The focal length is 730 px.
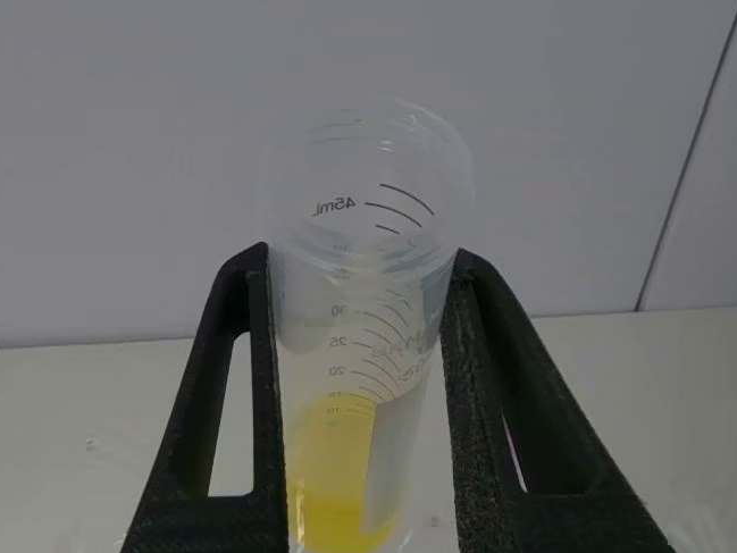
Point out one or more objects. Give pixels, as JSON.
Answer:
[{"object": "clear yellow-liquid test tube", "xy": [361, 368]}]

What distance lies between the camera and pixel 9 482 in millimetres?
361

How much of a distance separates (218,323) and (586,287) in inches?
15.08

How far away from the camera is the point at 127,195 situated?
38.0 cm

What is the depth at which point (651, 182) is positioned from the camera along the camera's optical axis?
1.366 ft

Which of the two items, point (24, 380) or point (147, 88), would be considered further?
point (24, 380)

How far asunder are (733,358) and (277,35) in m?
0.320

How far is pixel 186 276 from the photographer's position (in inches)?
16.50

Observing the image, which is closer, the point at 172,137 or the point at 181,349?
the point at 172,137

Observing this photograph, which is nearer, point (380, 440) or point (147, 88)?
point (380, 440)

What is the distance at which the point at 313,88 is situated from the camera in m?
0.355

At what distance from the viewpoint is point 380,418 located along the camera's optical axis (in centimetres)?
12.8

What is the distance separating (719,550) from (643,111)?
215 millimetres

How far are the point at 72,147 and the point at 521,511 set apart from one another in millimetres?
338

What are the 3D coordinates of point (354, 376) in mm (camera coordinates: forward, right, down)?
(120, -3, 16)

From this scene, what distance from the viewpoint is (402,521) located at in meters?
0.354

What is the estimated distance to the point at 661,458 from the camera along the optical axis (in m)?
0.390

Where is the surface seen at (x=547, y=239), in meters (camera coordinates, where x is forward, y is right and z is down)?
(0.433, 0.102, -0.021)
